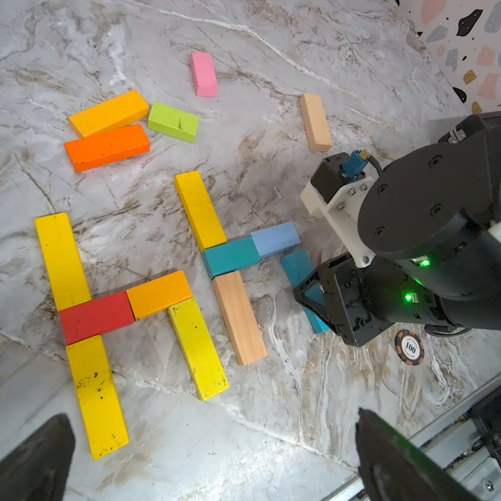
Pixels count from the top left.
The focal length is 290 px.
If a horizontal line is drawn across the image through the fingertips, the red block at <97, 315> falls above it.
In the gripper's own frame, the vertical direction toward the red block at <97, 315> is down.
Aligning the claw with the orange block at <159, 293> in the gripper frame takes 53 millimeters to the left and 64 millimeters down.
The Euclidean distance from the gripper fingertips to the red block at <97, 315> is 198 millimeters.
